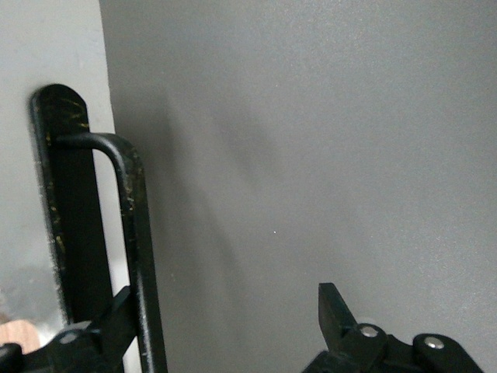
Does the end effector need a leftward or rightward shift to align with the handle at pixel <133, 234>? left
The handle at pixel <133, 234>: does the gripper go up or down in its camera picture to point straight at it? up
